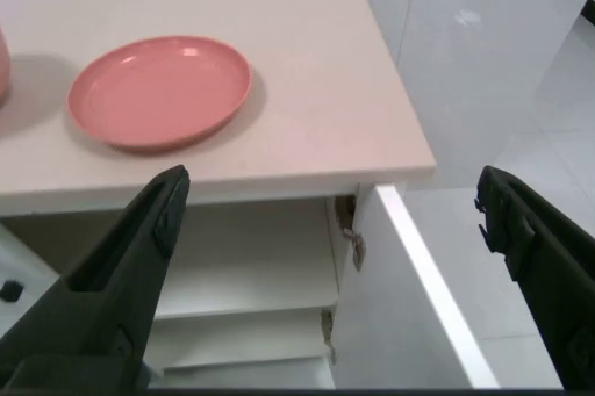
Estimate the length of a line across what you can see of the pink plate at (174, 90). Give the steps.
Physical size ≈ 16.1 cm
Opposite edges: (68, 108), (250, 78)
Apparent size = √((250 - 68)² + (108 - 78)²) = 184 px
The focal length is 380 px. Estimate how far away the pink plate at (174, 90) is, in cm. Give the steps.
Depth = focal length · physical size / apparent size = 380 · 16.1 / 184 = 33.3 cm
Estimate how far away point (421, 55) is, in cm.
89.1
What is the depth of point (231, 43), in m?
0.426
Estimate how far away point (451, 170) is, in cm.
125.1
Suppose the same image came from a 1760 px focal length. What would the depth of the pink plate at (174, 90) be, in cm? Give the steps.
Depth = focal length · physical size / apparent size = 1760 · 16.1 / 184 = 154.0 cm
